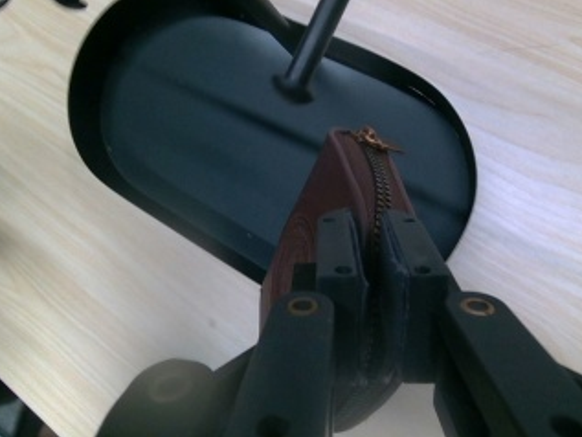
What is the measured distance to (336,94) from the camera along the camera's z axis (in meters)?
0.261

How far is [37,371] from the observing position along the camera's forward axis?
13.44 inches

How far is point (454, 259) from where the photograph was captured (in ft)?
0.764

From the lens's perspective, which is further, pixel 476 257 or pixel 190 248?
pixel 190 248

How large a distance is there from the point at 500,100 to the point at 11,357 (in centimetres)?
42.0

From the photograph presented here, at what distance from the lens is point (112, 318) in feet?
1.044

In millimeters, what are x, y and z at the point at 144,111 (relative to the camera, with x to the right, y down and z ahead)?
(-112, -82, 318)

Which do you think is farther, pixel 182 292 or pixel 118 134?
pixel 118 134

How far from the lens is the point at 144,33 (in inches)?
12.55

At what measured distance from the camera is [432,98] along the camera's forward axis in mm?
236

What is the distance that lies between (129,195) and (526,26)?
11.60 inches

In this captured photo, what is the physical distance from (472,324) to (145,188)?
288 mm

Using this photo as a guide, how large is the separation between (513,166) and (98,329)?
1.043 ft

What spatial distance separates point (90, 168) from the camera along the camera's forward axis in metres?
0.297

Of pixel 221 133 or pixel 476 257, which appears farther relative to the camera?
pixel 221 133

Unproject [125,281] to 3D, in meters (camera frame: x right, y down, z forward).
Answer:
(-0.124, 0.048, 0.316)

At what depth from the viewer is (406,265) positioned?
0.263 feet
